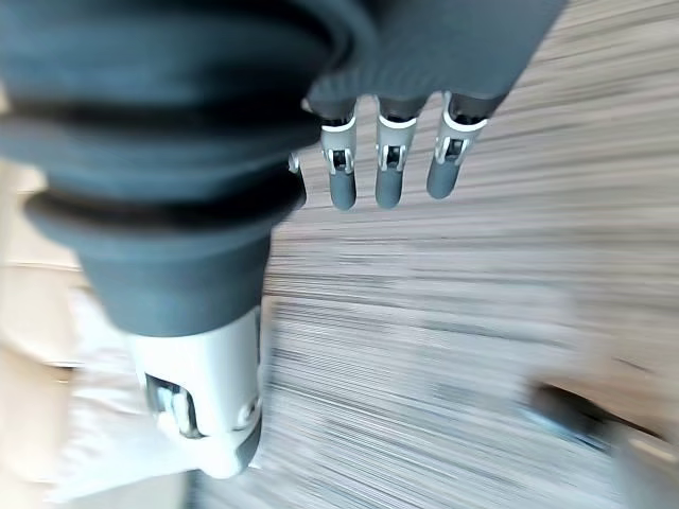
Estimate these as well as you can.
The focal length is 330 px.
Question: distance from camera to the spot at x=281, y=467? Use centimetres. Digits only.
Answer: 76.0

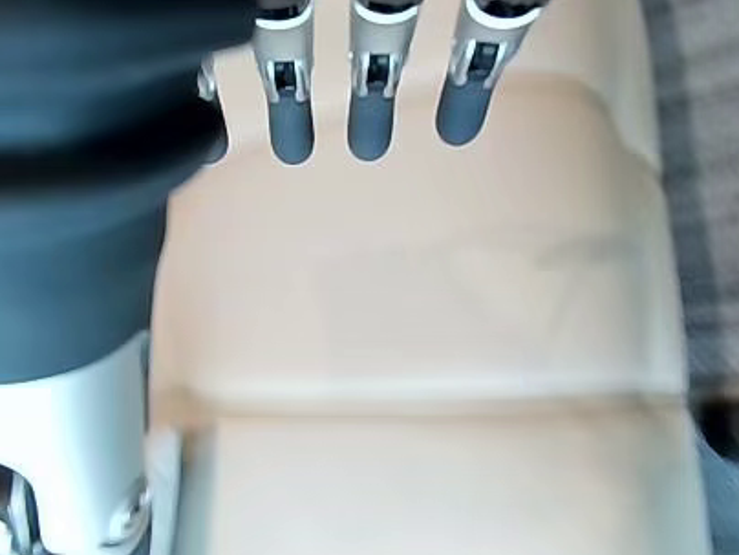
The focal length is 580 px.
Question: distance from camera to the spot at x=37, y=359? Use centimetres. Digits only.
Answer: 6.2

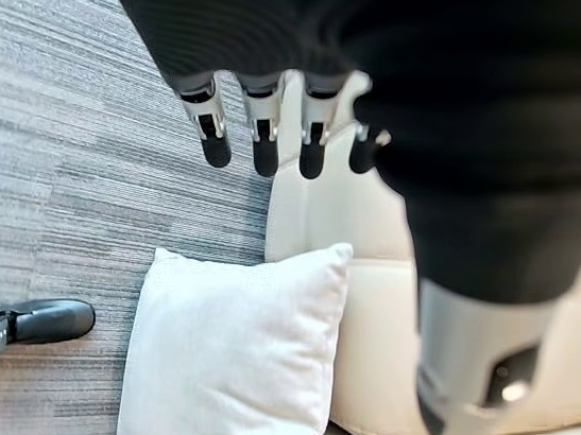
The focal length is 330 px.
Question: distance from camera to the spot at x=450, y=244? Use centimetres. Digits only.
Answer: 5.7

